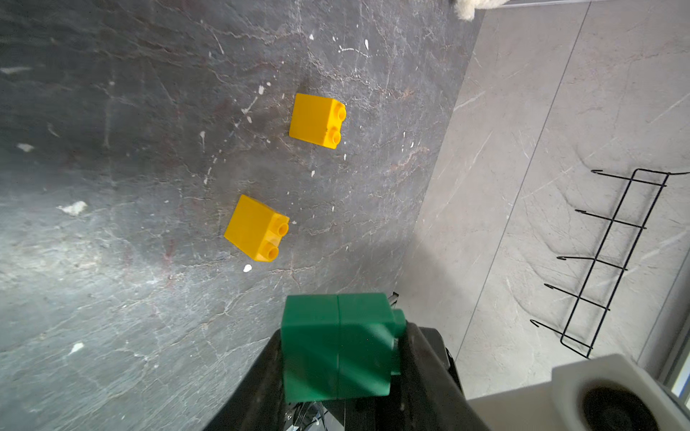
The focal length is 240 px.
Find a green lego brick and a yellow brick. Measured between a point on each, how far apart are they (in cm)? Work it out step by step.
Green lego brick: at (310, 328), depth ≈ 7.3 cm
Yellow brick: at (257, 228), depth ≈ 15.7 cm
Difference in the image plane ≈ 5.1 cm
Depth difference = 15.7 − 7.3 = 8.4 cm
Distance = √(difference in the image plane² + depth difference²) = √(5.1² + 8.4²) = 9.8 cm
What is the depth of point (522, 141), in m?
0.534
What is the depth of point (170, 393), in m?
0.177
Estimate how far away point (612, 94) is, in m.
0.463
